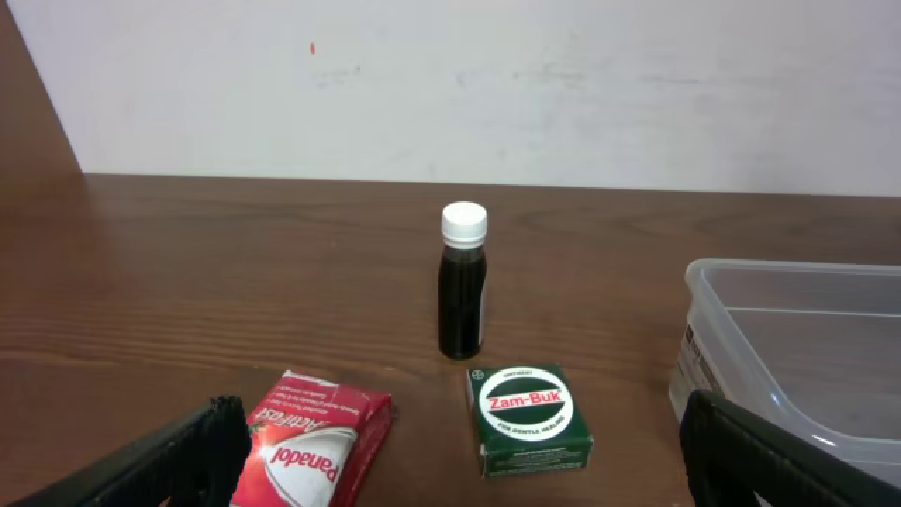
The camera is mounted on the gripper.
1. For the next grasp on the container at (793, 338), shift left or shift right? Use a full sentence.
From the hand's current position, the container at (793, 338) is to the right.
2. In the wrist camera's image, what's the vertical gap between the green Zam-Buk box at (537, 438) and the gripper's pointing direction? Use a full sentence.
Looking through the wrist camera, the vertical separation between the gripper's forward line and the green Zam-Buk box is 13.4 centimeters down.
3. What is the distance that the fingertips are from the white cap? Use a full sentence.
From the end effector fingertips to the white cap it is 20.4 centimeters.
4. Quick one: lateral offset from the jaws to the green Zam-Buk box? Use a full sentence.
The lateral offset of the green Zam-Buk box from the gripper fingertips is 4.8 centimeters to the right.
5. please estimate depth for the container at (793, 338)
Use a full sentence.
The photo places the container at (793, 338) at a depth of 29.7 centimeters.
6. how much further forward from the gripper tips to the green Zam-Buk box
Use a full sentence.
The fingertips would draw level with the green Zam-Buk box after a forward move of 11.5 centimeters.
